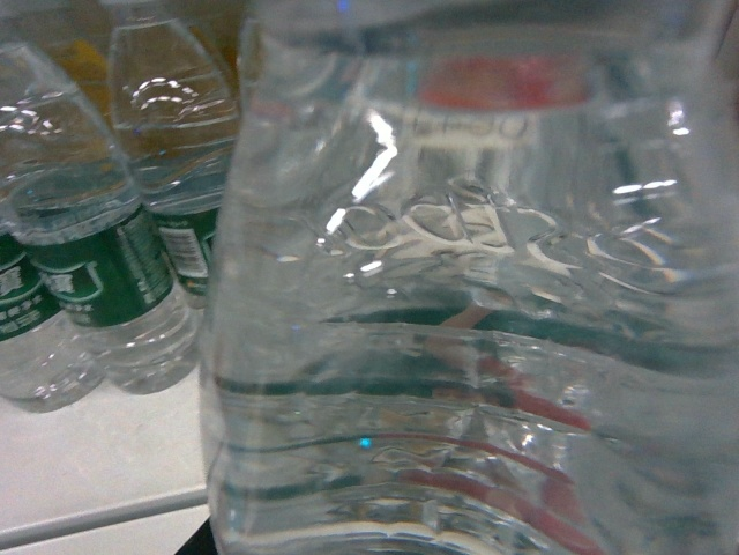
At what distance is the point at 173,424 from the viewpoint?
272 mm

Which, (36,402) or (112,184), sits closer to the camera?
(112,184)

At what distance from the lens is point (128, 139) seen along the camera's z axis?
8.55 inches

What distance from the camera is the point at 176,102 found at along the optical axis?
0.696 ft

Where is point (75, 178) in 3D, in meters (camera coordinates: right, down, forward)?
(-0.140, -0.052, 0.213)

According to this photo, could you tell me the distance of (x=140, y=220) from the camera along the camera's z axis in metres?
0.231

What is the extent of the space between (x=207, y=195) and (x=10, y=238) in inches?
3.89

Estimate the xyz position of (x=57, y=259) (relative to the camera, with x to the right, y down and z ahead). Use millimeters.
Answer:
(-160, -15, 229)

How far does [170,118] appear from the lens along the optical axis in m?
0.217

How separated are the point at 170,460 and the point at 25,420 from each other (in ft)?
0.372

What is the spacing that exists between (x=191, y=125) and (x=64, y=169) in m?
0.060

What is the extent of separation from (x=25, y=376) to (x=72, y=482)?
0.075m

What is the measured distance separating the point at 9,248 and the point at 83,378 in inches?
3.74

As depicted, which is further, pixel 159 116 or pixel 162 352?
pixel 162 352

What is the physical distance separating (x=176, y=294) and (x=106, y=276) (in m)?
0.036

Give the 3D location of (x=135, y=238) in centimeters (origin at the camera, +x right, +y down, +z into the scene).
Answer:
(-12.3, -2.6, 23.3)

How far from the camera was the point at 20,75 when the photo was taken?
0.641 ft

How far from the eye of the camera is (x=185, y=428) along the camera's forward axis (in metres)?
0.270

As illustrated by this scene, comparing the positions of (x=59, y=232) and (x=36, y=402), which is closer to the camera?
(x=59, y=232)

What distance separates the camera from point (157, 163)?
22.3 cm

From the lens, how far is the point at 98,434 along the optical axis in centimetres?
27.3
